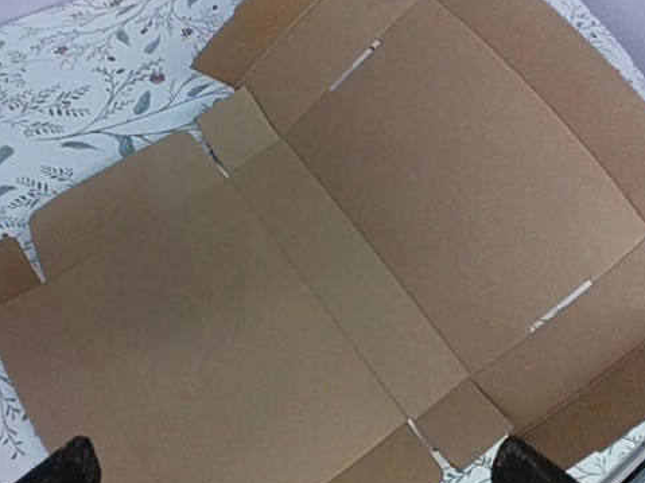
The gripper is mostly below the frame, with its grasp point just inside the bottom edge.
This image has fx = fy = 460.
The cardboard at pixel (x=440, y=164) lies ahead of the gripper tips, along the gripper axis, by 27 centimeters.
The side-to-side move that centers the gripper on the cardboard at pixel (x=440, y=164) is 11 centimeters to the right.
